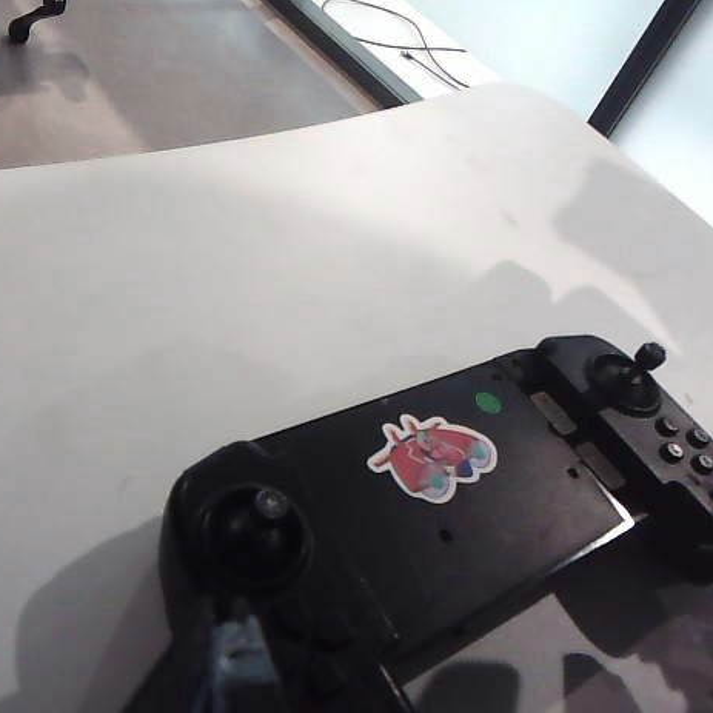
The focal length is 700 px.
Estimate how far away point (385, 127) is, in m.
0.444
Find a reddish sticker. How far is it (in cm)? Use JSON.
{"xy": [433, 455], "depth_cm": 24.6}
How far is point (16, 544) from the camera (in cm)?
21.7
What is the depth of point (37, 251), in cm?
29.6
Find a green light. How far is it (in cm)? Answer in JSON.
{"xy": [487, 401], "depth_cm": 27.1}
